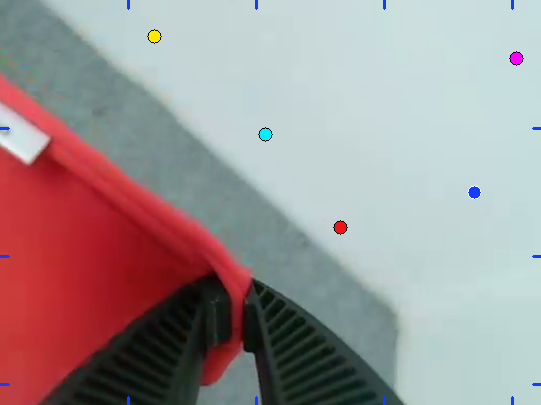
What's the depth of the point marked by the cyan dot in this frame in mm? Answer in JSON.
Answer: {"answer_mm": 432}
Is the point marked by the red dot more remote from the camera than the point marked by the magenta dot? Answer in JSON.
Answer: {"answer": true}
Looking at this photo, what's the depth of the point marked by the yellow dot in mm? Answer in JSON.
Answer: {"answer_mm": 381}
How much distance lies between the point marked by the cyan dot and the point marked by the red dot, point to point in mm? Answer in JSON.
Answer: {"answer_mm": 139}
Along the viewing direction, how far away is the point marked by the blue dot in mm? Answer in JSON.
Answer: {"answer_mm": 418}
